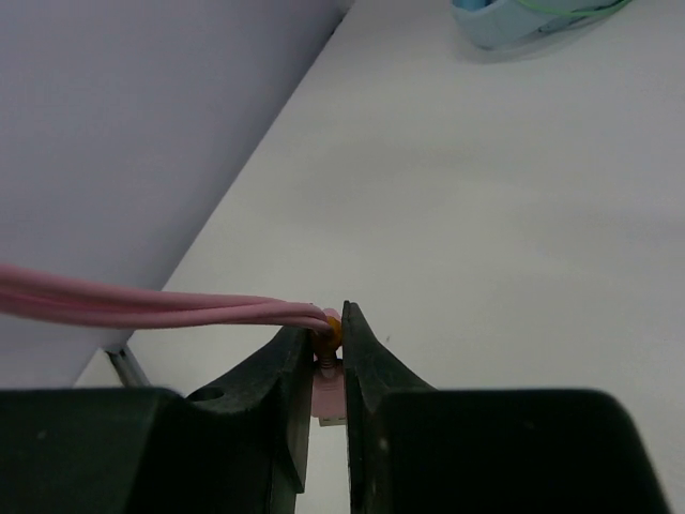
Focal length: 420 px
**Estimate how far from the lens the spot at pixel x=396, y=373 is. Use centimeters.**
8.6

**From where this photo was taken, how far away is the spot at pixel x=168, y=208? Use centimeters.**
68.7

**How far from the camera would you say the spot at pixel x=379, y=248 is? Use centimeters.**
39.0

